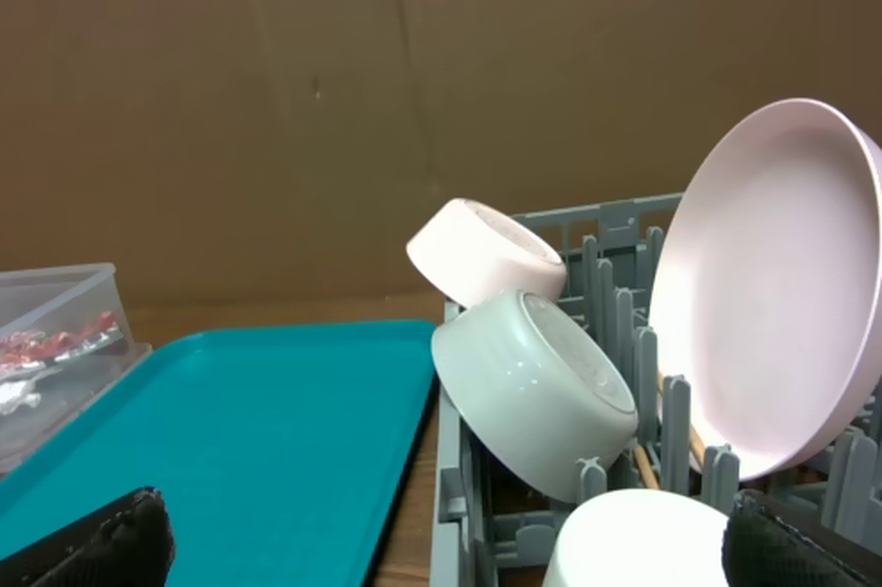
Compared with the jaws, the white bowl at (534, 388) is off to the right.
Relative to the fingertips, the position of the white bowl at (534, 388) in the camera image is higher.
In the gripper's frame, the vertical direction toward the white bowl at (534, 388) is down.
